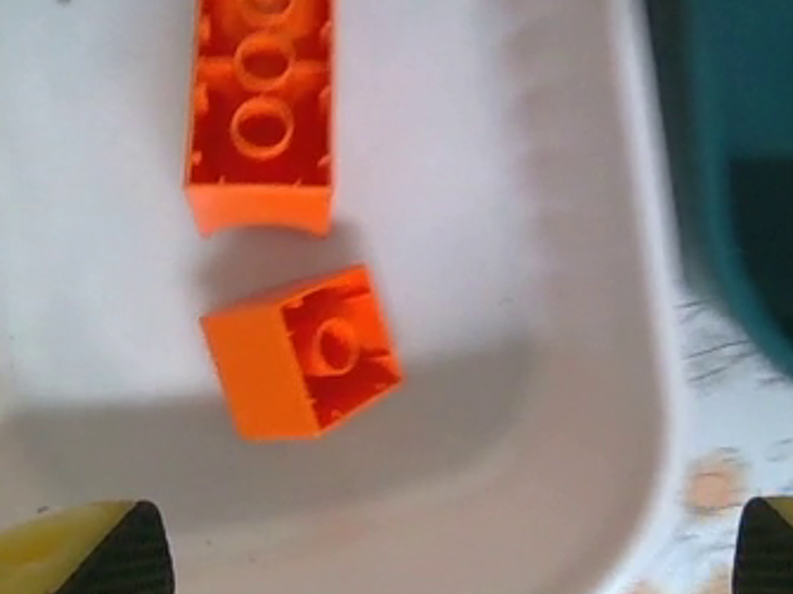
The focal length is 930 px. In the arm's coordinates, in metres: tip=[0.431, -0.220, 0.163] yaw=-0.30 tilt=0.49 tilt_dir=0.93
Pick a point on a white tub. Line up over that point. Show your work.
White tub: at (616, 228)
Spot straight below the gripper: (353, 353)
Error right in the picture ≈ 0.052 m
Error up in the picture ≈ 0.030 m
Picture right, in the arm's axes = (cos(yaw), sin(yaw)) = (cos(-0.30), sin(-0.30)) = (0.955, -0.296)
Picture up, in the arm's axes = (-sin(yaw), cos(yaw)) = (0.296, 0.955)
Move = error right × picture right + error up × picture up = 0.052 × (0.955, -0.296) + 0.030 × (0.296, 0.955) = (0.059, 0.013) m
New position = tip + move = (0.431, -0.220) + (0.059, 0.013) = (0.490, -0.207) m
Length of the move = √(0.059² + 0.013²) = 0.060 m
Lined up to begin with (within 0.02 m)? 0.060 ≥ 0.02, so no
